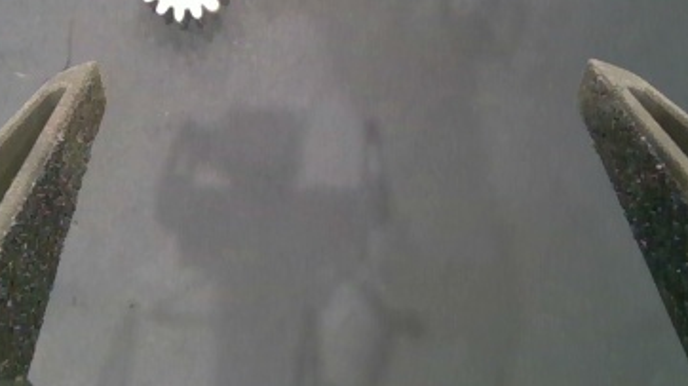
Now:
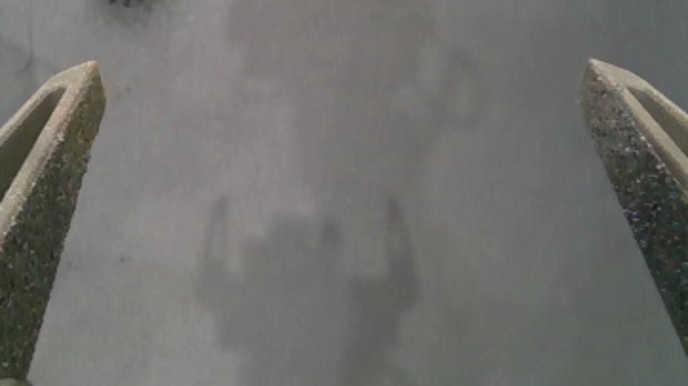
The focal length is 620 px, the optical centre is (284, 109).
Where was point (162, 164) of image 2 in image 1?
[193, 213]
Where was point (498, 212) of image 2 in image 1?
[530, 329]
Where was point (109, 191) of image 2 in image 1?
[130, 230]
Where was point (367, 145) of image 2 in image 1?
[414, 236]
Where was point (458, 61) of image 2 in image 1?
[531, 166]
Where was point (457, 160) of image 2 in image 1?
[502, 269]
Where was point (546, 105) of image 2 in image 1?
[608, 230]
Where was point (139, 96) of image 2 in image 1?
[181, 133]
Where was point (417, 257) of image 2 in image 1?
[437, 359]
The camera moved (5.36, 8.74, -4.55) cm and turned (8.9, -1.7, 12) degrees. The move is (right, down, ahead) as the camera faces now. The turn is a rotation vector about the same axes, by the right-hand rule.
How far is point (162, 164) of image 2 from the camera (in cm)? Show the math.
Match in image 1: (193, 213)
Lens distortion: small
Corrected for the turn = (193, 213) rotated by (-8.9, 1.7, -12) degrees = (243, 330)
Disparity in y = 330 - 164 = 166 px
Pixels from centre = 330 - 109 = 221 px
Depth = (focal length * move down - pixels from centre * move ahead) / disparity = (620 * 8.74 - 221 * (-4.55)) / 166 = (5418.8 - (-1005.55)) / 166 = 6424.35 / 166 = 38.7 cm
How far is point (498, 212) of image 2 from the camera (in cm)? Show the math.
Match in image 1: (530, 329)
Lens distortion: small
Corrected for the turn = (530, 329) rotated by (-8.9, 1.7, -12) degrees = (623, 383)
Disparity in y = 383 - 212 = 171 px
Pixels from centre = 383 - 109 = 274 px
Depth = (focal length * move down - pixels from centre * move ahead) / disparity = (620 * 8.74 - 274 * (-4.55)) / 171 = (5418.8 - (-1246.7)) / 171 = 6665.5 / 171 = 39.0 cm
